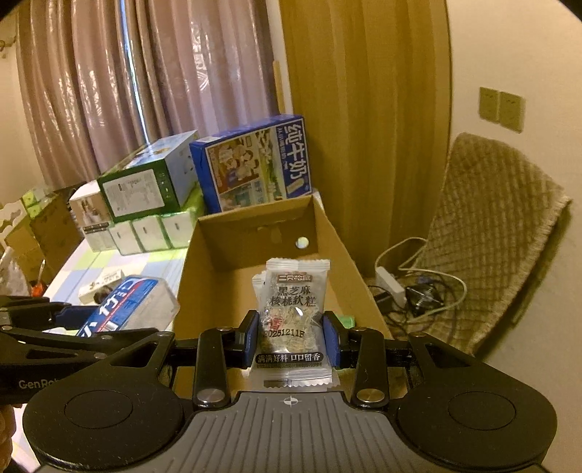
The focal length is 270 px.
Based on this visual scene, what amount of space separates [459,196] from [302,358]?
0.746 m

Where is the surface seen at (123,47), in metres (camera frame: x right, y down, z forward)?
(-0.948, -1.167, 1.005)

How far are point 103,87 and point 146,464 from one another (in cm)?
187.2

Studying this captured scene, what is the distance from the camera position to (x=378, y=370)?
67 mm

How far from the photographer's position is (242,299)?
0.472 meters

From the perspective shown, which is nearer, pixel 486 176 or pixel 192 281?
pixel 192 281

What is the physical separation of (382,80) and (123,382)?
2.699 ft

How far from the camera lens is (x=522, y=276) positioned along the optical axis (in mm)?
423

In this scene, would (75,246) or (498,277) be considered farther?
(75,246)

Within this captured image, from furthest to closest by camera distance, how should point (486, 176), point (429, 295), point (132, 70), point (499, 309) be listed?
point (132, 70) > point (429, 295) > point (486, 176) > point (499, 309)

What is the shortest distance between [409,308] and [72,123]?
2.078 meters

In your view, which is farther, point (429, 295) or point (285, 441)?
point (429, 295)

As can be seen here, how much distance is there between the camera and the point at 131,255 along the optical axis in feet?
2.075

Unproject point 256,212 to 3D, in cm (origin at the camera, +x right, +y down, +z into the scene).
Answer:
(-5.8, -6.8, 47.2)

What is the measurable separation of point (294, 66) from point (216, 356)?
734 millimetres

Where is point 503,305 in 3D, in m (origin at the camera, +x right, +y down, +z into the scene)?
(0.492, 0.124, 0.477)

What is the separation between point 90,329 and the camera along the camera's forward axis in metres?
0.152

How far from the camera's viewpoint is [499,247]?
50.4 centimetres

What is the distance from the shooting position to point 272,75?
4.121 feet

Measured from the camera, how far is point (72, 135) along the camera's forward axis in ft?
4.093

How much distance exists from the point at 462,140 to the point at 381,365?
0.773m

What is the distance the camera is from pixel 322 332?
0.127 metres

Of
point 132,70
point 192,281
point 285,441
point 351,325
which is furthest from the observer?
point 132,70
